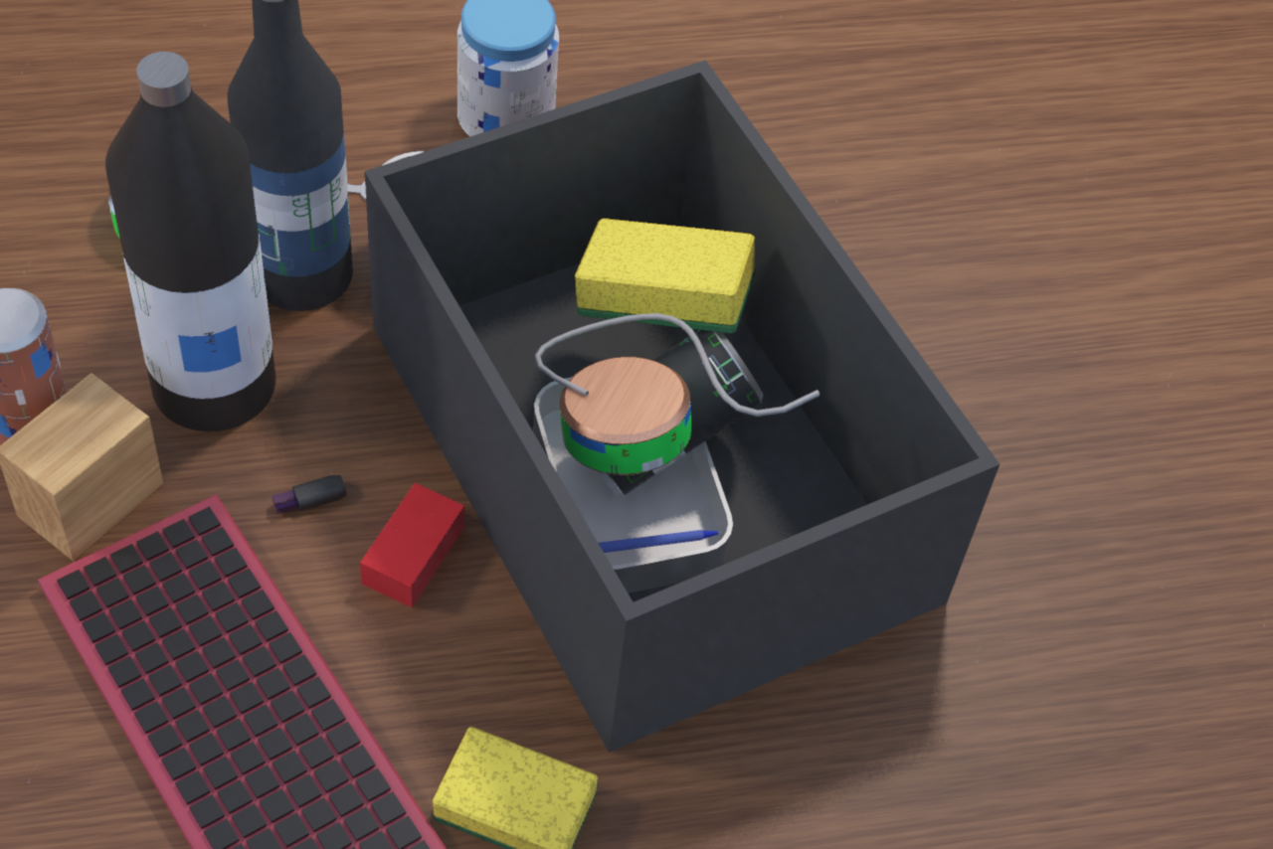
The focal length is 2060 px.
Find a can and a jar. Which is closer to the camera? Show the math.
Can: at (626, 416), depth ≈ 131.6 cm
Jar: at (505, 63), depth ≈ 154.0 cm
Depths: 131.6 < 154.0
Answer: can
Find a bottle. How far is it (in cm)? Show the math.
Location: (192, 253)
Opposite edges: (123, 254), (257, 227)
Size in the image = sqrt((257 - 123)^2 + (254 - 227)^2) = 137 px
Actual size ≈ 8.6 cm
Distance from the camera = focal length * actual size / size in the image = 2060 * 8.6 / 137 = 129.3 cm
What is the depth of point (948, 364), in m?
1.525
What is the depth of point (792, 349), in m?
1.468
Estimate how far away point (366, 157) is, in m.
1.603
